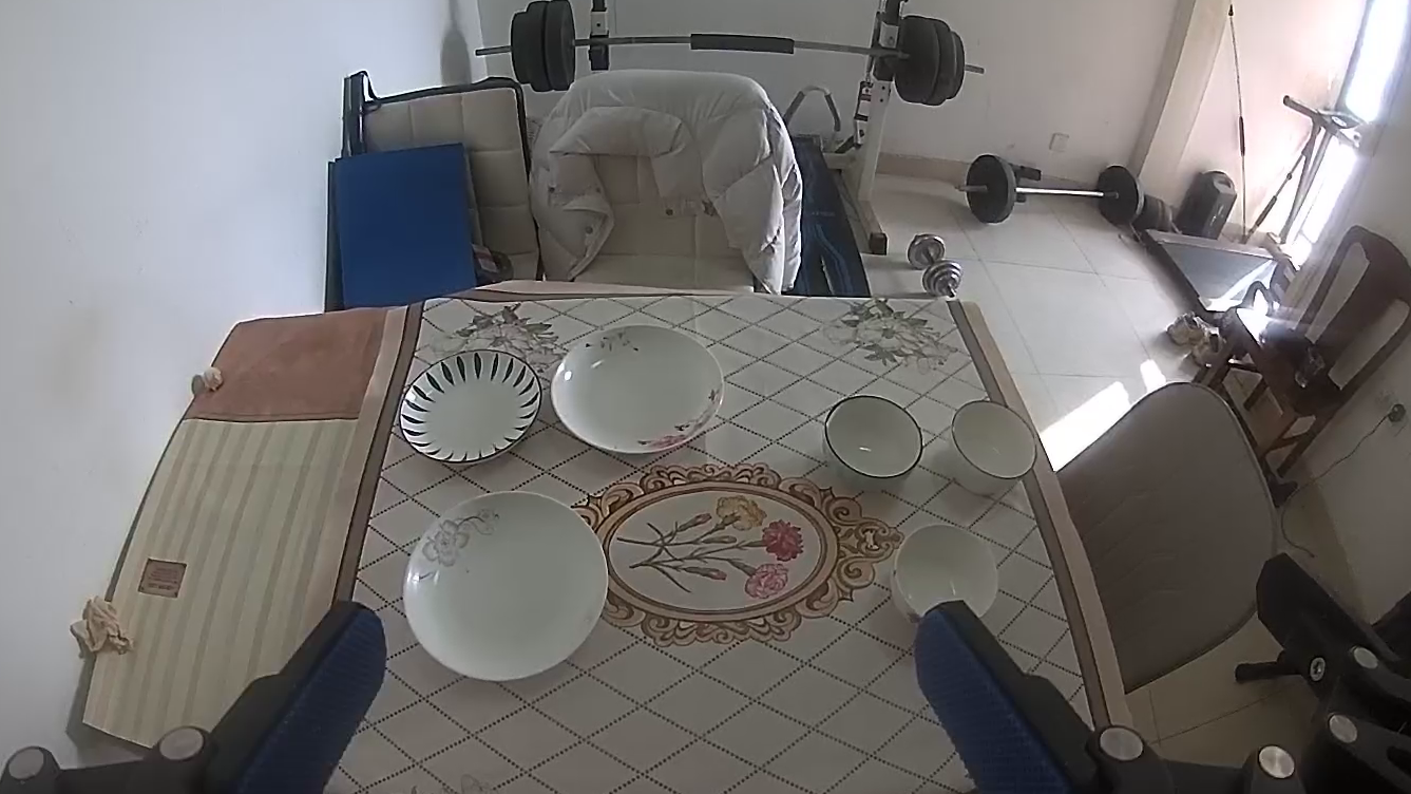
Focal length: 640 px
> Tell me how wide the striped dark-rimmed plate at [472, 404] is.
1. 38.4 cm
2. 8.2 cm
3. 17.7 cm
3
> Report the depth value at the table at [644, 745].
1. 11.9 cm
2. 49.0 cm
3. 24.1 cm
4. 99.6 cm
2
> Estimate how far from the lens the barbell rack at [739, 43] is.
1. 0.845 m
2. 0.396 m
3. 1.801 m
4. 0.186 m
3
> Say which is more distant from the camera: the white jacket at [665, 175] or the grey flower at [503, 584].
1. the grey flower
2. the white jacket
2
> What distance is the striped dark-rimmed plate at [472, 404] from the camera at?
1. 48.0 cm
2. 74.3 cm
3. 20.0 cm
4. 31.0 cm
2
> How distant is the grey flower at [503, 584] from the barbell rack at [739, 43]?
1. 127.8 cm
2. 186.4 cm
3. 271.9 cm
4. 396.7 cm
2
